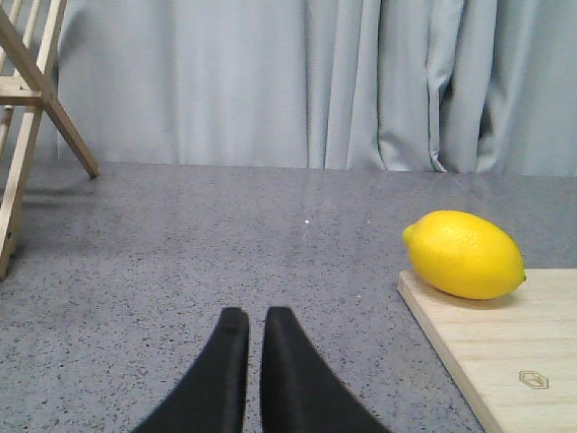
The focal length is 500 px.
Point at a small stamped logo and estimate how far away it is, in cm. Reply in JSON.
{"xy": [535, 380], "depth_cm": 31.2}
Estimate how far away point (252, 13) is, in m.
0.674
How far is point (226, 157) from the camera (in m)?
0.757
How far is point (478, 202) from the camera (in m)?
0.642
